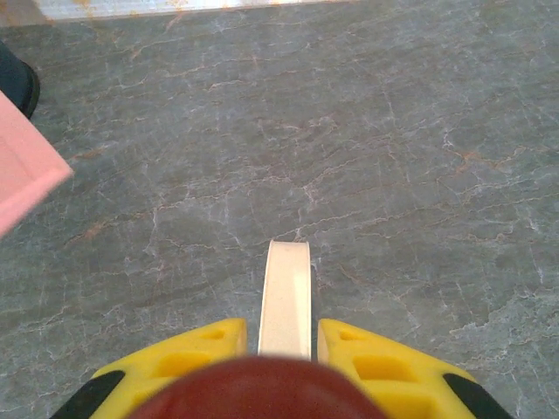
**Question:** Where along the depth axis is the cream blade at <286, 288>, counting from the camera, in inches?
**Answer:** 7.1

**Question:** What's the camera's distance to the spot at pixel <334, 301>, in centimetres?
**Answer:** 26.7

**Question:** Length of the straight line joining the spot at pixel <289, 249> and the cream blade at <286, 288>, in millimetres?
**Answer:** 23

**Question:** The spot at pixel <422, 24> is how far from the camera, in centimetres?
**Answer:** 41.4

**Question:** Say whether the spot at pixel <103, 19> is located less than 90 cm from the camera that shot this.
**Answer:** yes

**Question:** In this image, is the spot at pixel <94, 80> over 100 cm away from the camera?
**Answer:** no

